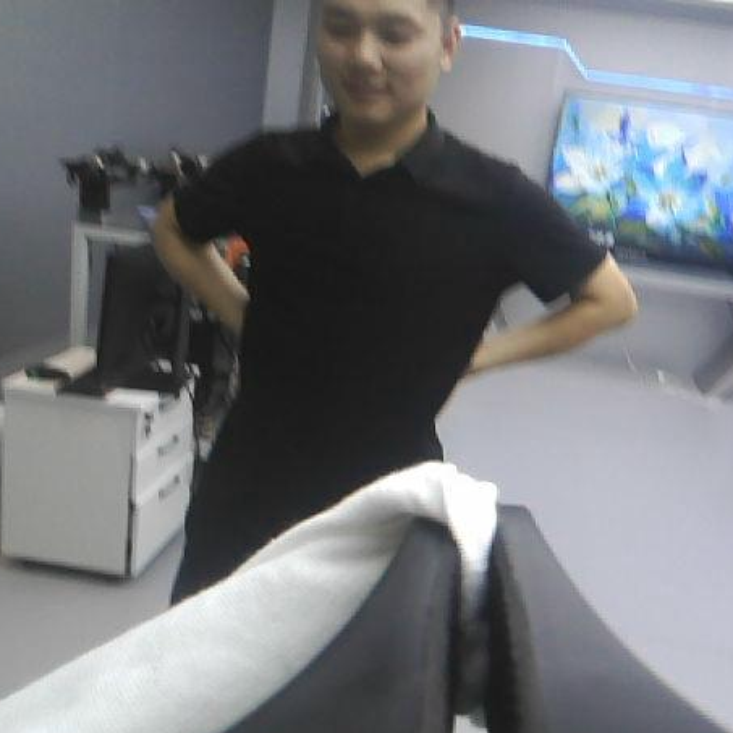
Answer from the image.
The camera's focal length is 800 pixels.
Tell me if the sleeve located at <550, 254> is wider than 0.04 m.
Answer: Yes.
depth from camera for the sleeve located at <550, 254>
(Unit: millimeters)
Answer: 955 mm.
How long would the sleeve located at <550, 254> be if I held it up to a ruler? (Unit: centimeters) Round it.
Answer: 13 cm.
